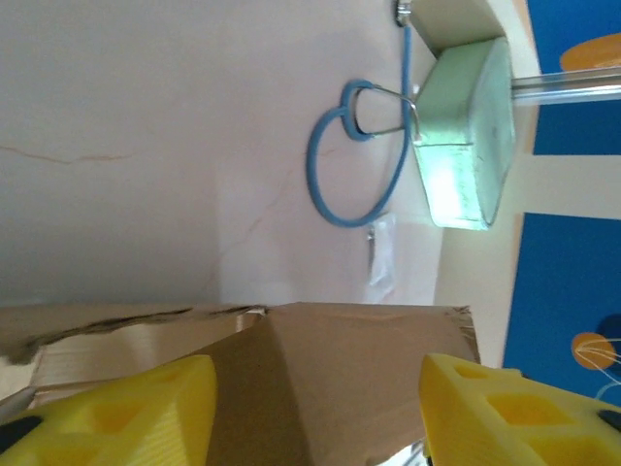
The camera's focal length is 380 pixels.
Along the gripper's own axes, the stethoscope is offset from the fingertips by 3 centimetres to the right, 1 centimetre up and 35 centimetres forward.
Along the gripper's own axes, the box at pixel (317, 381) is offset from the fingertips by 0 centimetres to the right, 3 centimetres down and 2 centimetres forward.
